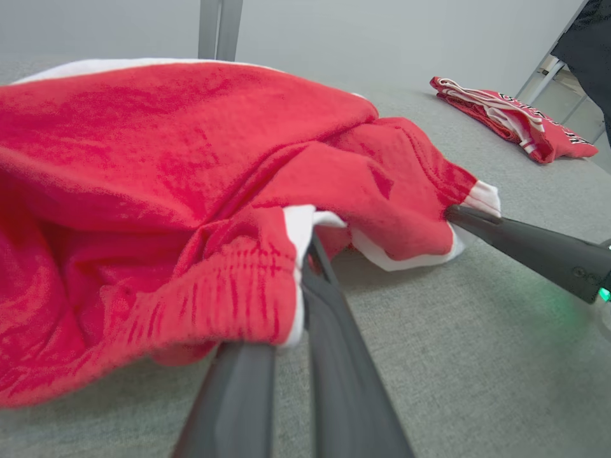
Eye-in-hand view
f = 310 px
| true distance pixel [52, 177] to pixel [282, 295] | 3.1 in |
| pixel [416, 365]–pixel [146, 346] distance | 5.0 in |
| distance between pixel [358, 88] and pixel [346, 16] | 14.5 in |
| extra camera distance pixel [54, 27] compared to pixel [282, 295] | 14.9 in |
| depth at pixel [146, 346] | 2.6 in |
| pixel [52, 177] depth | 3.4 in |
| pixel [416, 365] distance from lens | 5.9 in |
